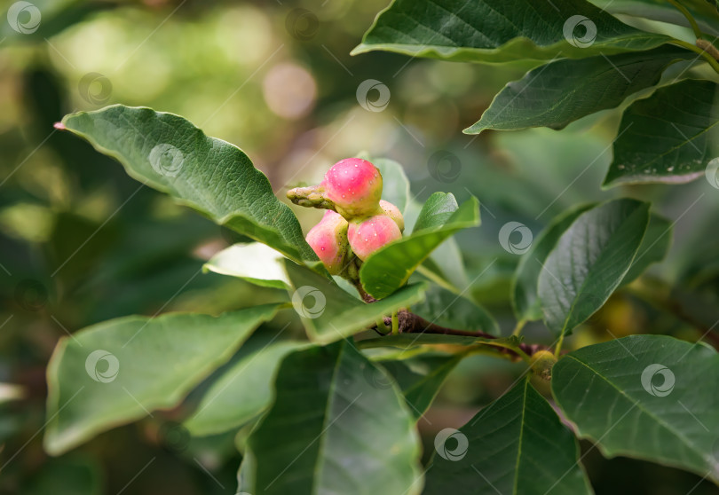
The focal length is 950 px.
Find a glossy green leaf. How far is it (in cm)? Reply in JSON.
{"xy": [193, 172], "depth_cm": 21.6}
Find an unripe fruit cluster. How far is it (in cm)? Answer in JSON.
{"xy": [351, 214], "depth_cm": 22.5}
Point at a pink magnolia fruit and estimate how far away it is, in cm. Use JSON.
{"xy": [330, 241], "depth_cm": 22.7}
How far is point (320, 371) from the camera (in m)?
0.20
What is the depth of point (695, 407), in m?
0.20
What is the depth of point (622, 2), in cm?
26.7
